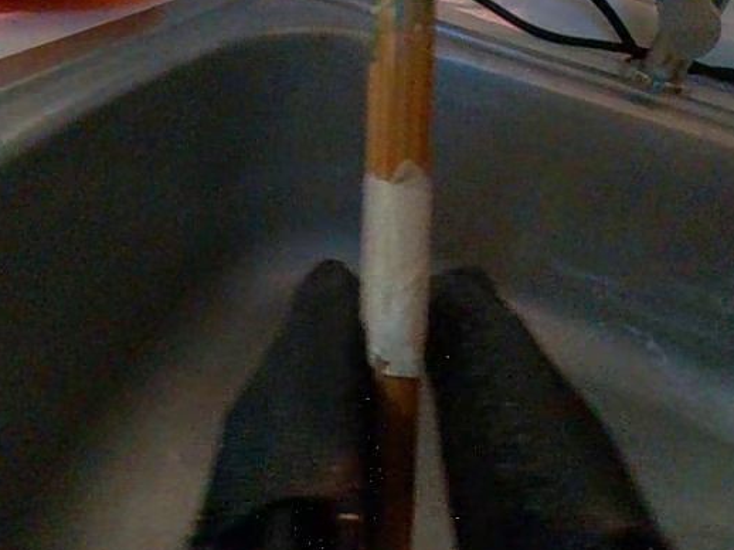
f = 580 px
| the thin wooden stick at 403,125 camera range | 71 millimeters. |
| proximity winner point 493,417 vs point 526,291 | Point 493,417. |
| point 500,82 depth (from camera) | 316 millimeters. |
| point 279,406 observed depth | 64 millimeters. |
